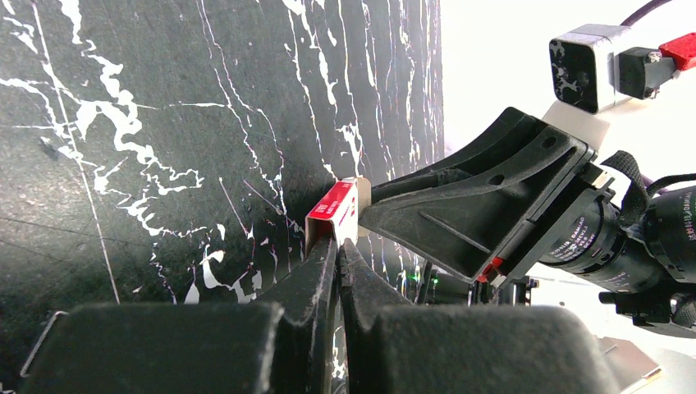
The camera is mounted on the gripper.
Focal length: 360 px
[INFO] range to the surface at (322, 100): 18.2 cm
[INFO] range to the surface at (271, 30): 13.7 cm
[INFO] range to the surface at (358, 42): 22.3 cm
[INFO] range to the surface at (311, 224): 13.6 cm
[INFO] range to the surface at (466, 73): 61.0 cm
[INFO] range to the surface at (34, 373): 3.0 cm
